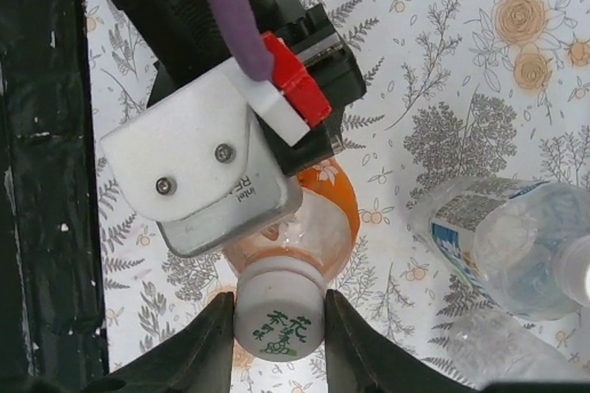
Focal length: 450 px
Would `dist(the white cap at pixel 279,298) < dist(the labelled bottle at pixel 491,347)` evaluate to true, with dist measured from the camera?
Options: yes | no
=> yes
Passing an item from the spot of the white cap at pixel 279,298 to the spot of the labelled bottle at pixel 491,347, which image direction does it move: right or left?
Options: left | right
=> right
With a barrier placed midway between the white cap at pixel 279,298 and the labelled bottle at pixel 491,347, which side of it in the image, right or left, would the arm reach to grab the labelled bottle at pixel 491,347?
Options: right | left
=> right
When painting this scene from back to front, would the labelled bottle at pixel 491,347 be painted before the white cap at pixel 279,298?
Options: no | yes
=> yes
